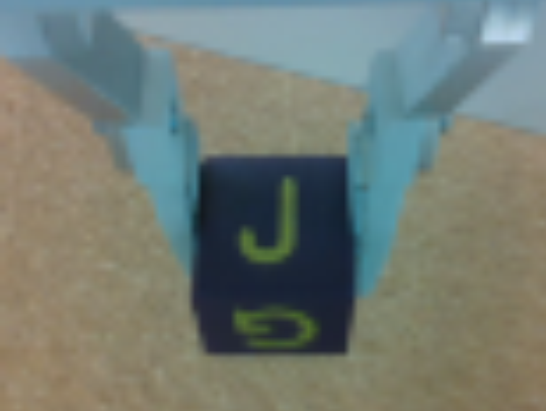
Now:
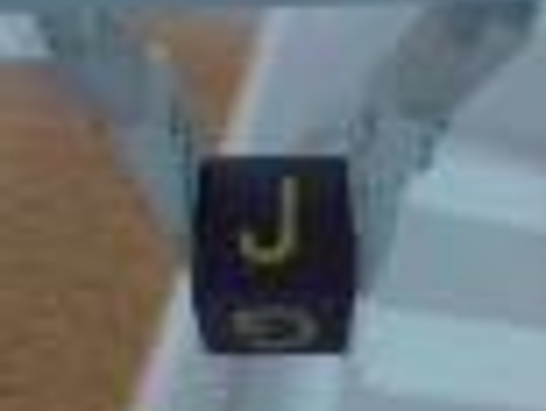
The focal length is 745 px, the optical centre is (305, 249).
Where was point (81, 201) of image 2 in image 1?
[505, 382]
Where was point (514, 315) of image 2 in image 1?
out of view
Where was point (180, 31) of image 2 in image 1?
out of view
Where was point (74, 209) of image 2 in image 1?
[500, 391]
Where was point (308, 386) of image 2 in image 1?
out of view
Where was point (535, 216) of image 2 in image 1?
out of view
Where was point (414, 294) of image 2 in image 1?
out of view
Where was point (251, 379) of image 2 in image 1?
out of view
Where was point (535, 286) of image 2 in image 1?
out of view
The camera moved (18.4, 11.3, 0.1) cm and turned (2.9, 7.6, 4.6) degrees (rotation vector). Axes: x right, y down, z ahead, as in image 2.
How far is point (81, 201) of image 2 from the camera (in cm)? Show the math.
Match in image 1: (505, 382)
Lens distortion: small
Corrected for the turn = (505, 382) rotated by (-2.9, -7.6, -4.6) degrees = (415, 405)
Disparity in x = 415 - 81 = 334 px
Pixels from centre = 415 - 305 = 110 px
Depth = (focal length · move right - pixels from centre · move ahead) / disparity = (745 · 18.4 - 110 · 0.1) / 334 = (13708 - 11) / 334 = 13697 / 334 = 41.0 cm
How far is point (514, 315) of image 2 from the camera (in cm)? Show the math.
Match in image 1: out of view, so can't triangulate
Depth by eye ≈ 40.5 cm
